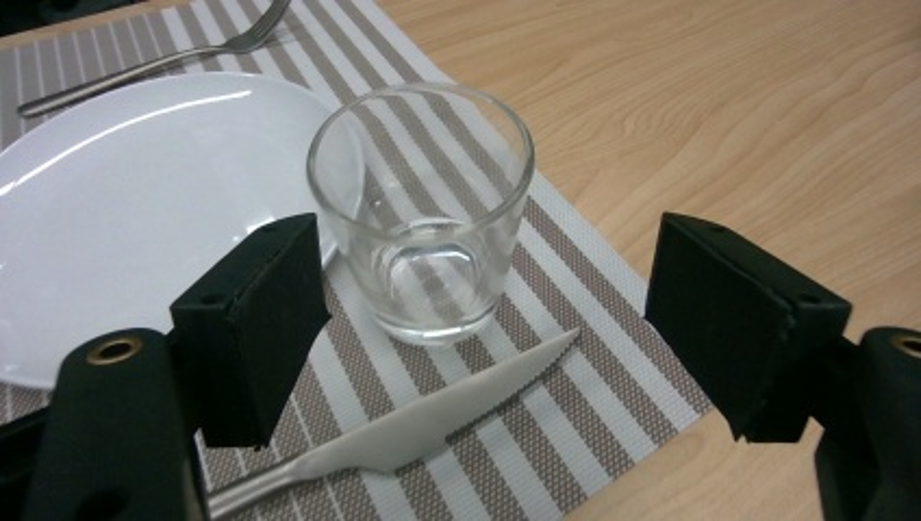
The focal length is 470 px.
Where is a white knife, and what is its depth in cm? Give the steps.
Position in the image: (435, 417)
Edge pixels: (389, 413), (411, 460)
Span in the image = √((411 − 389)² + (460 − 413)²) = 52 px
Actual span ≈ 1.9 cm
Distance = focal length × actual span / span in the image = 470 × 1.9 / 52 = 17.2 cm
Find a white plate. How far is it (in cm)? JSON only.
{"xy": [131, 205], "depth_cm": 25.0}
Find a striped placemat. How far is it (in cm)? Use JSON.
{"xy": [607, 326], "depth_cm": 21.1}
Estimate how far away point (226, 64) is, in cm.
32.4
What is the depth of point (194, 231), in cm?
24.1
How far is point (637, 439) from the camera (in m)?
0.18
